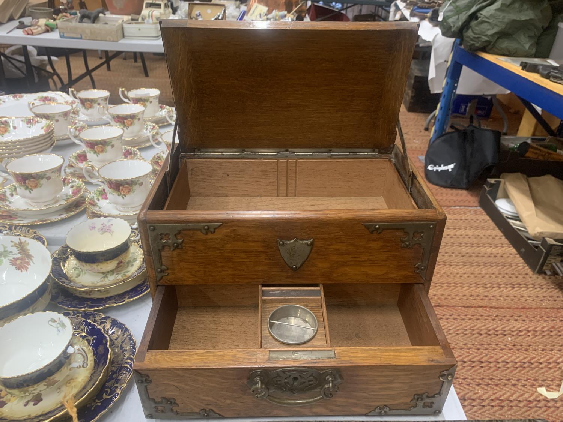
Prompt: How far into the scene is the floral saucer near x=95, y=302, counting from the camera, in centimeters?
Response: 69.6 centimeters

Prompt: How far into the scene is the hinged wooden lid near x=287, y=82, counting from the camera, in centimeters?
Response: 81.2 centimeters

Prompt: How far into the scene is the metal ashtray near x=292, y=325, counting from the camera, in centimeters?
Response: 70.3 centimeters

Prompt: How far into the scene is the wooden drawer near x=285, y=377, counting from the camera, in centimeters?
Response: 59.6 centimeters

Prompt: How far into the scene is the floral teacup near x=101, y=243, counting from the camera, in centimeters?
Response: 76.1 centimeters

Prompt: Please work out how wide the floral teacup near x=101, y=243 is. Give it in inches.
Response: 3.7 inches

